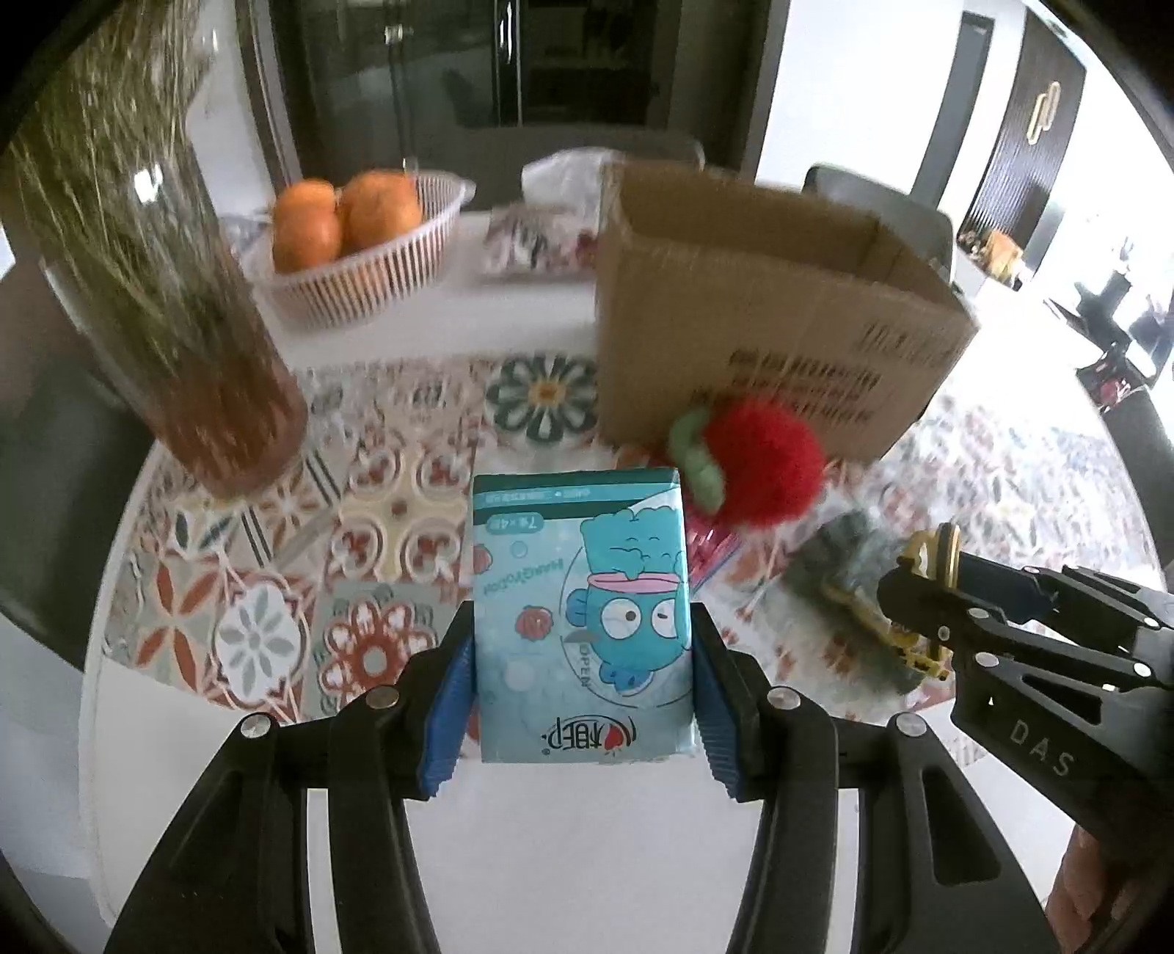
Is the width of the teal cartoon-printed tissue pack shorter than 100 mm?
Yes
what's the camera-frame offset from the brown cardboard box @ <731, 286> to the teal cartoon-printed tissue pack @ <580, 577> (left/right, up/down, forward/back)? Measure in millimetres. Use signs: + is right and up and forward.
-70, -117, -85
